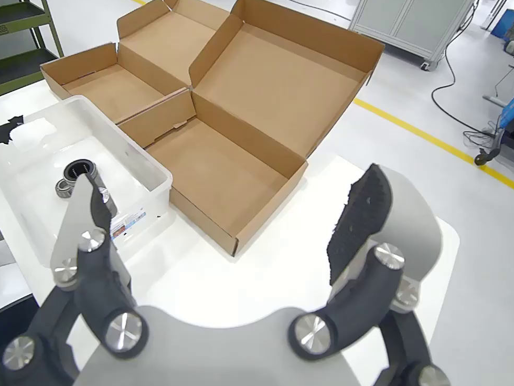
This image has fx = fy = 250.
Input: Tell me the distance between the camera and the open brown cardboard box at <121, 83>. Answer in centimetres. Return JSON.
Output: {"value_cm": 68.5}
